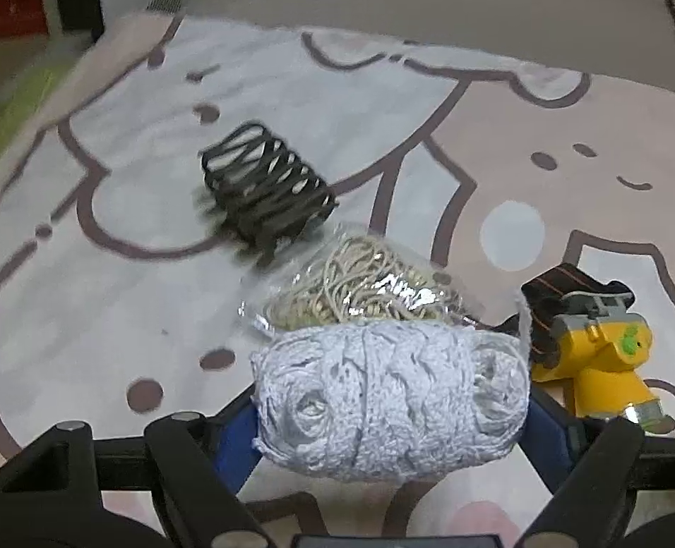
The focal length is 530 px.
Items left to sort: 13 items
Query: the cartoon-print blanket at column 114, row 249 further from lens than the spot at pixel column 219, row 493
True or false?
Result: true
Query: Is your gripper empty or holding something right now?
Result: holding something
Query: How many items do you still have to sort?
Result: I still have 13 items to sort.
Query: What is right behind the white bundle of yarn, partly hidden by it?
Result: a clear plastic bag of cream-colored cord
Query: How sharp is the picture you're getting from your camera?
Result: It is a bit soft and grainy, with the dark claw-shaped item looking slightly blurred.
